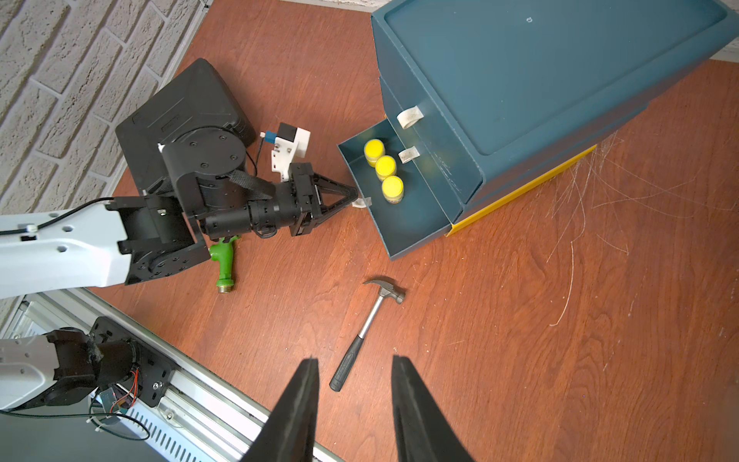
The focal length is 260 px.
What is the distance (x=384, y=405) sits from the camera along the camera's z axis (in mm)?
369

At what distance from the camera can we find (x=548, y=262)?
36.3 centimetres

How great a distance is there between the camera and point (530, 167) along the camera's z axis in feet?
0.73

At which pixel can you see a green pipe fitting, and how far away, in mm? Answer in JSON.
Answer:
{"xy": [221, 260], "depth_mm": 452}

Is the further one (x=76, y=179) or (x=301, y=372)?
(x=76, y=179)

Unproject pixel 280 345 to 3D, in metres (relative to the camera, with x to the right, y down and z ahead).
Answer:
(-0.124, 0.178, 0.419)

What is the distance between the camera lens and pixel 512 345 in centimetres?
35.2

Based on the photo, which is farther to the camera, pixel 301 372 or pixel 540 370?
pixel 540 370

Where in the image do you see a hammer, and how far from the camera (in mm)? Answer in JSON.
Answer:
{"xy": [351, 361], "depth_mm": 385}

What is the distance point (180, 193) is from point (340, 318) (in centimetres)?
27.0

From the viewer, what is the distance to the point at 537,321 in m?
0.35

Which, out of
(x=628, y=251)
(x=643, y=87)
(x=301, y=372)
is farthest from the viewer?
(x=628, y=251)

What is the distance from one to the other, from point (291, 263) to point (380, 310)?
16.5 centimetres

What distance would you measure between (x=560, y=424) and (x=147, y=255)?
0.51 metres

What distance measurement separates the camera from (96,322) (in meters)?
0.49

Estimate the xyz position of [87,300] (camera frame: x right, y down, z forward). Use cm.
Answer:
(-53.5, 13.8, 51.4)

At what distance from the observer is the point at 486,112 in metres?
0.20

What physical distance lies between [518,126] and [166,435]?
62.4cm

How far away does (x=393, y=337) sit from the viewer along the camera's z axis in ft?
1.27
